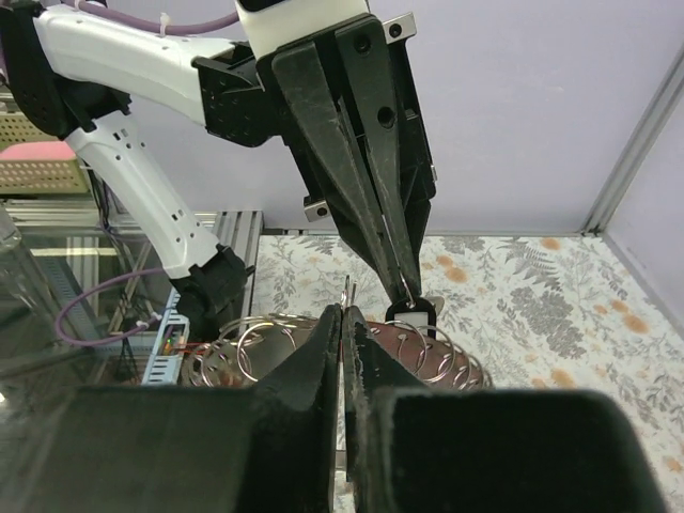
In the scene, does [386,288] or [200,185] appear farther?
[200,185]

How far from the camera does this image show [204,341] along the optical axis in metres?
0.602

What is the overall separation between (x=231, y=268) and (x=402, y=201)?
0.391 metres

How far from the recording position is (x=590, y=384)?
0.602m

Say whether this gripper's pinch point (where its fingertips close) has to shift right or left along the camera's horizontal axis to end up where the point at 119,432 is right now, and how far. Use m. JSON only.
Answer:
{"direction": "left", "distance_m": 0.017}

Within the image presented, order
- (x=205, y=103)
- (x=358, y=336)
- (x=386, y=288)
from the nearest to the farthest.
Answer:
(x=358, y=336) < (x=386, y=288) < (x=205, y=103)

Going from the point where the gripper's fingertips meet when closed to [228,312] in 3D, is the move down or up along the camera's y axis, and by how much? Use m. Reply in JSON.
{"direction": "down", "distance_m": 0.054}

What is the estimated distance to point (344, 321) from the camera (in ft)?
0.428

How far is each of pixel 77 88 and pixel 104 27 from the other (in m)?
0.088

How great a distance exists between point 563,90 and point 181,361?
76.6 centimetres

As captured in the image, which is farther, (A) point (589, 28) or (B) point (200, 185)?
(B) point (200, 185)

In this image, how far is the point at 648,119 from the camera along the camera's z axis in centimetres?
75.4

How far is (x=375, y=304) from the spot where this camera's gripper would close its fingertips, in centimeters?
54.7

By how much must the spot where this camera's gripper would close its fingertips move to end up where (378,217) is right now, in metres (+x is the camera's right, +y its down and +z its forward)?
(0.015, -0.038, 0.035)

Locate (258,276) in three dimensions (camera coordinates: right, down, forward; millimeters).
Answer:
(-152, 26, 725)

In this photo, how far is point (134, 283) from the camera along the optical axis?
0.722 meters

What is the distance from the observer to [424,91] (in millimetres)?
712

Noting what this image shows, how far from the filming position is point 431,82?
703mm

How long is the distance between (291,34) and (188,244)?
0.356m

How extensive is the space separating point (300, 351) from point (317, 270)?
643mm

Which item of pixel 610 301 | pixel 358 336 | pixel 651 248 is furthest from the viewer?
pixel 651 248

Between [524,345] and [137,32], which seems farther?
[524,345]

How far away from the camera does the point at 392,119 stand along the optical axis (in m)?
0.190

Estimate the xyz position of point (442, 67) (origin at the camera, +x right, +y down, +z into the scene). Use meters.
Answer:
(0.161, -0.320, 0.687)

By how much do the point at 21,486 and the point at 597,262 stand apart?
93.4cm

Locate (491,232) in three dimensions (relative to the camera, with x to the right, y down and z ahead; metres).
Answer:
(0.310, -0.062, 0.891)

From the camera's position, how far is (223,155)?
0.775 metres
